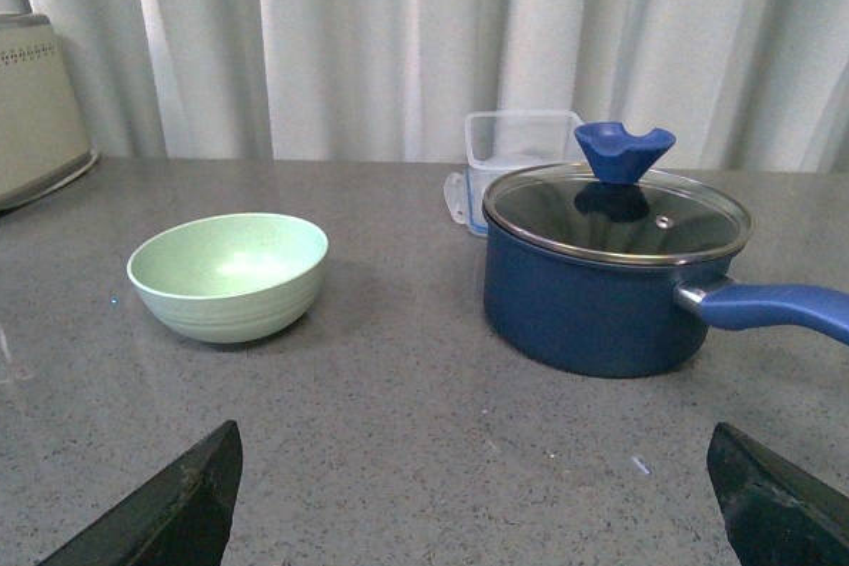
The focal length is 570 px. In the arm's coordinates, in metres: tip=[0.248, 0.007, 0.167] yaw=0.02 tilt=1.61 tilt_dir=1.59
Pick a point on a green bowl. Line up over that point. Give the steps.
Green bowl: at (227, 277)
Where the gripper would land: below the image
Gap right in the image ≈ -0.161 m
Gap up in the image ≈ 0.330 m
Image right, in the arm's axes = (cos(yaw), sin(yaw)) = (cos(0.02), sin(0.02)) = (1.000, 0.020)
Image up, in the arm's axes = (-sin(yaw), cos(yaw)) = (-0.020, 1.000)
Move = gap right × image right + gap up × image up = -0.161 × (1.000, 0.020) + 0.330 × (-0.020, 1.000) = (-0.168, 0.327) m
New position = tip + move = (0.248, 0.007) + (-0.168, 0.327) = (0.080, 0.334) m
Distance to move = √((-0.168)² + 0.327²) = 0.368 m
Lined up before the move (within 0.02 m)? 0.368 ≥ 0.02, so no
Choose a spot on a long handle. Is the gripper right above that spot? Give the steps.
Long handle: at (728, 305)
Where the gripper would land: below the image
Gap right in the image ≈ 0.153 m
Gap up in the image ≈ 0.185 m
Image right, in the arm's axes = (cos(yaw), sin(yaw)) = (cos(0.02), sin(0.02)) = (1.000, 0.020)
Image up, in the arm's axes = (-sin(yaw), cos(yaw)) = (-0.020, 1.000)
Move = gap right × image right + gap up × image up = 0.153 × (1.000, 0.020) + 0.185 × (-0.020, 1.000) = (0.149, 0.188) m
New position = tip + move = (0.248, 0.007) + (0.149, 0.188) = (0.397, 0.195) m
Distance to move = √(0.149² + 0.188²) = 0.240 m
Lined up (within 0.02 m)? 0.240 ≥ 0.02, so no
